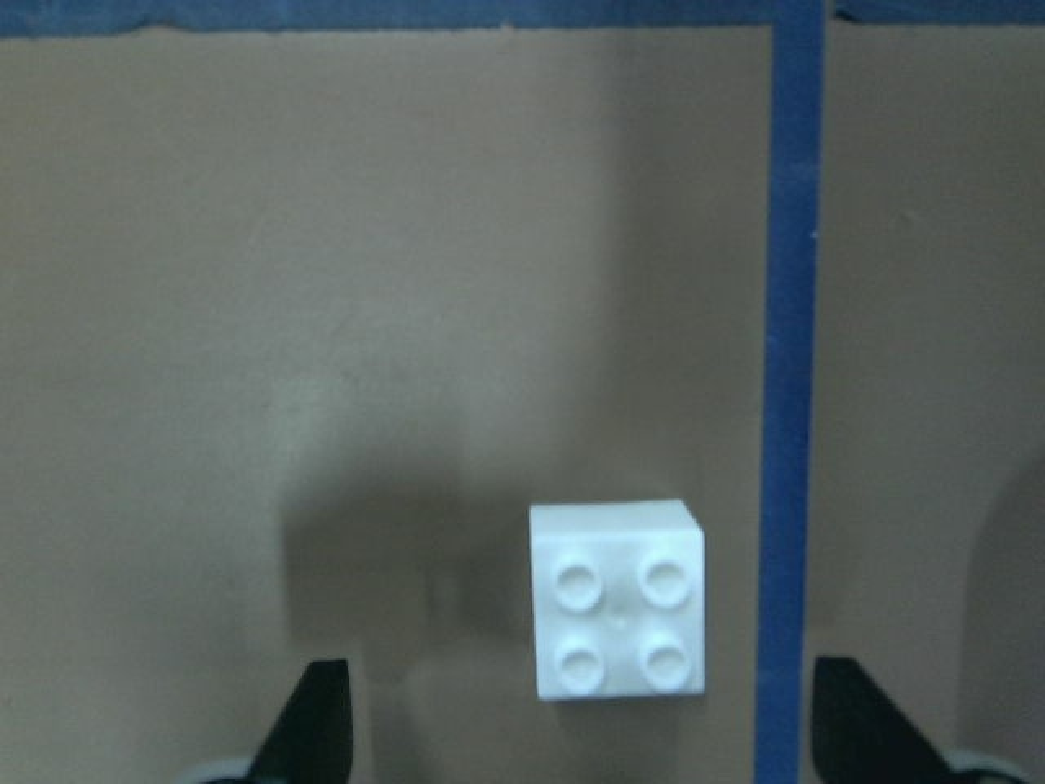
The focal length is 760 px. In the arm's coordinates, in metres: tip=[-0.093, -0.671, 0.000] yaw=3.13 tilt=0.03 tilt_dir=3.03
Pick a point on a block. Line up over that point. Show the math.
Block: pixel (619, 601)
Going straight down, the gripper lands at: (585, 666)
Gap right in the image ≈ 0.006 m
Gap up in the image ≈ 0.018 m
Image right, in the arm's axes = (cos(yaw), sin(yaw)) = (cos(3.13), sin(3.13)) = (-1.000, 0.012)
Image up, in the arm's axes = (-sin(yaw), cos(yaw)) = (-0.012, -1.000)
Move = gap right × image right + gap up × image up = 0.006 × (-1.000, 0.012) + 0.018 × (-0.012, -1.000) = (-0.006, -0.018) m
Target = tip + move = (-0.093, -0.671) + (-0.006, -0.018) = (-0.099, -0.689) m
Distance to move = √((-0.006)² + (-0.018)²) = 0.019 m
Lined up before the move (within 0.02 m)? 0.019 < 0.02, so yes
